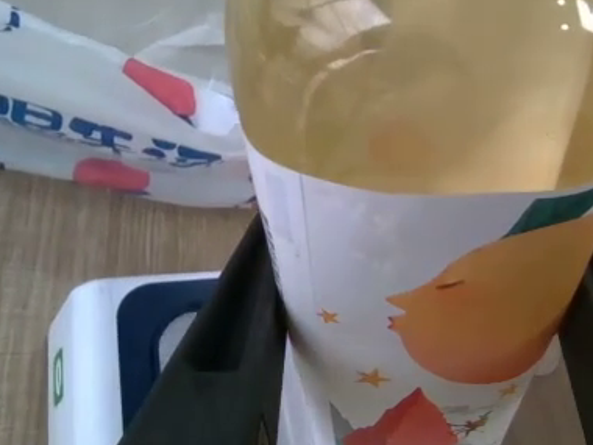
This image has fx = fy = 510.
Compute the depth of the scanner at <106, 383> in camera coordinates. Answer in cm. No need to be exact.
16
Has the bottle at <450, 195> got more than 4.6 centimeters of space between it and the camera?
Yep
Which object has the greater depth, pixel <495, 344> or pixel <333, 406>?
pixel <333, 406>
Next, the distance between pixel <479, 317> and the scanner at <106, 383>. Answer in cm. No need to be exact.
12
